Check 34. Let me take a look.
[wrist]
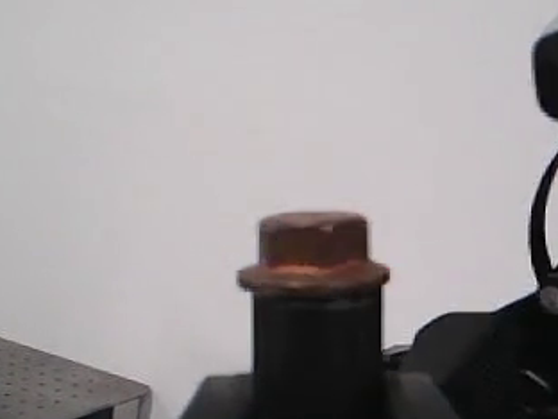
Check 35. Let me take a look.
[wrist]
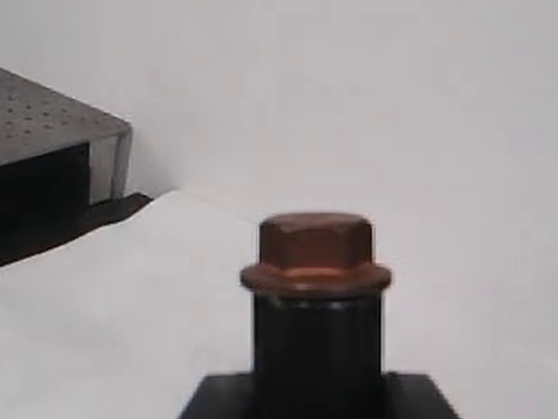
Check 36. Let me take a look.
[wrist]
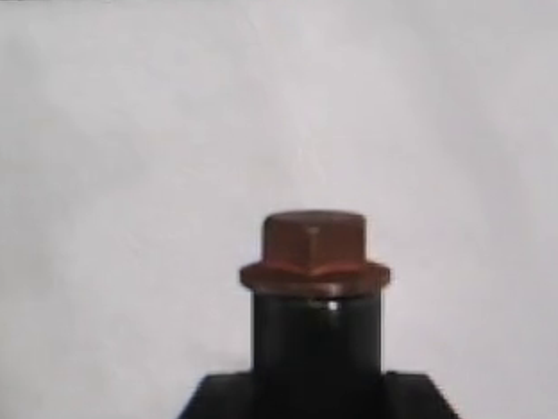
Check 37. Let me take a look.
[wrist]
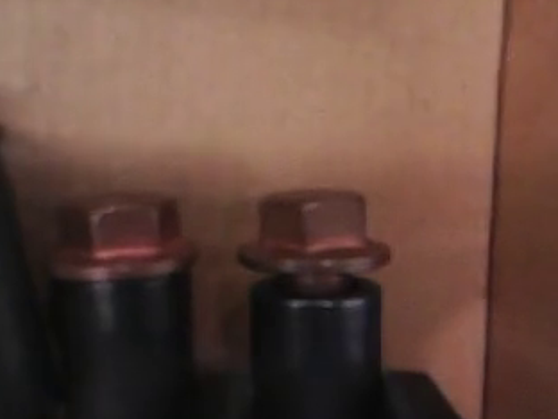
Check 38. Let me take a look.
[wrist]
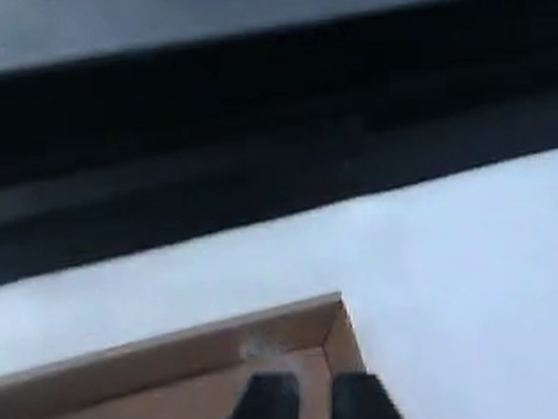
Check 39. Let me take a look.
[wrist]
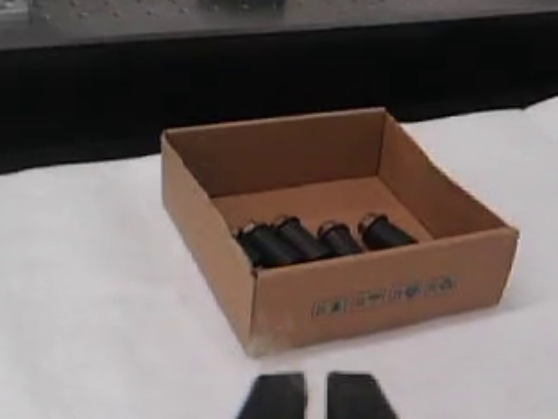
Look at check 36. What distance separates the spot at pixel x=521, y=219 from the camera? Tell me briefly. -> Depth: 16.3 in.
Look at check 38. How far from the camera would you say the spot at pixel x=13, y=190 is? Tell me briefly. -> About 15.9 in.
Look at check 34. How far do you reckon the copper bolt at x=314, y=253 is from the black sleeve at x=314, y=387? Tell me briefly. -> roughly 0.7 in
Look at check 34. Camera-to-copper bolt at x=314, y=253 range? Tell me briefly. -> 4.4 in, roughly.
